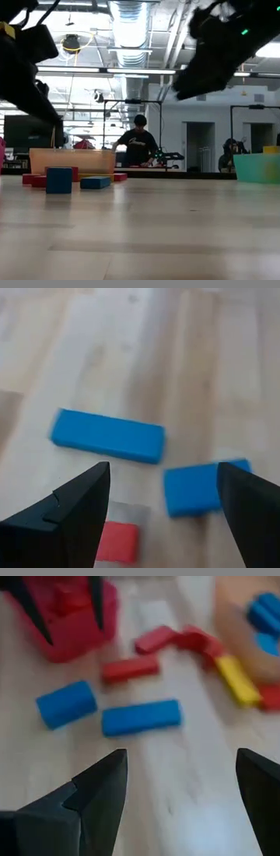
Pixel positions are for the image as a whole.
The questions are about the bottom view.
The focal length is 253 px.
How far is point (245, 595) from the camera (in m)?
0.386
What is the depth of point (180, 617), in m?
0.410
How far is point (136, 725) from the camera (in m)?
0.280
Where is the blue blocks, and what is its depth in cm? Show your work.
Position in the image: (141, 716)
Edge pixels: (102, 724), (180, 712)
Apparent size = √((180 − 102)² + (724 − 712)²) = 79 px
True size ≈ 9.0 cm
Depth = focal length × true size ÷ apparent size = 253 × 9.0 ÷ 79 = 28.8 cm
